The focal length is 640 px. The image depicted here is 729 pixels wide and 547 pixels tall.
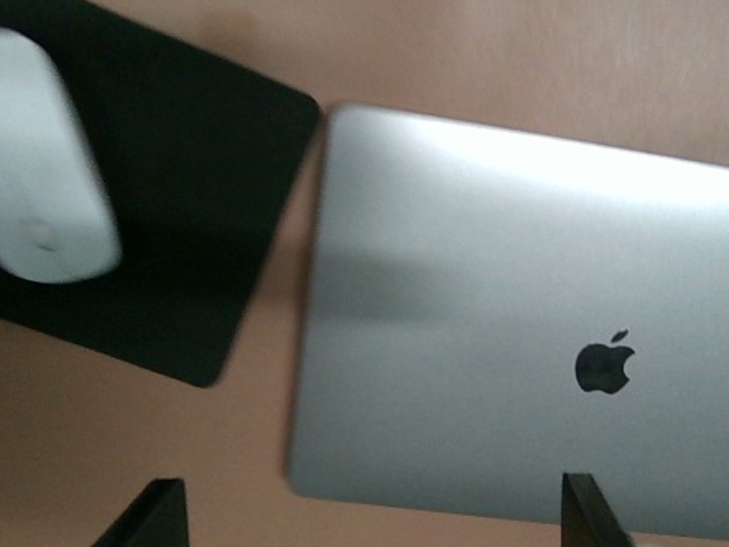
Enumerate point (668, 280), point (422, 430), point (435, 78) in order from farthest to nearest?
1. point (422, 430)
2. point (668, 280)
3. point (435, 78)

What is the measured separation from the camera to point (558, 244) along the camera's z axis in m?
0.302

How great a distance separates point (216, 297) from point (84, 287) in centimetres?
6.4

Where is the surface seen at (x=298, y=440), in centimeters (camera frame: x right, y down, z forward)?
(-3.4, 8.8, 34.6)

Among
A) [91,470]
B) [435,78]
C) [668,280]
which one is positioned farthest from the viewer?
[91,470]

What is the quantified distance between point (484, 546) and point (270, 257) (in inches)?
8.35

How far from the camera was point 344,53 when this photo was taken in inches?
11.10

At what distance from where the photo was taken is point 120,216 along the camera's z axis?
31.0 cm

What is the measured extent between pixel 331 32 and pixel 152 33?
7.8 centimetres

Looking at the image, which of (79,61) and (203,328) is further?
(203,328)

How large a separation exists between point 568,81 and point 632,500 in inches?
9.27

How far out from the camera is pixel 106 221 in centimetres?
29.8

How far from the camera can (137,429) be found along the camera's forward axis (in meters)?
0.353

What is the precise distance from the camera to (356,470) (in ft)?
1.151

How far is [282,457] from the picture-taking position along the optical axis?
357 mm

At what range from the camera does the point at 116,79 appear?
28.8 centimetres

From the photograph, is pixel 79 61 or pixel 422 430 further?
pixel 422 430

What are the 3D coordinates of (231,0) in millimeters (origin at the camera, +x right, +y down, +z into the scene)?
(-58, -118, 276)

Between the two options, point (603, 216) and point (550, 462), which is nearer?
point (603, 216)

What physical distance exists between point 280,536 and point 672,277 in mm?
259

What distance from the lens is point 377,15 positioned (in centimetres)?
27.6

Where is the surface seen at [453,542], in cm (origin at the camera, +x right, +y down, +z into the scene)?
(5.2, 15.7, 37.5)

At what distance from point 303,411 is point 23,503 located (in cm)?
16.8
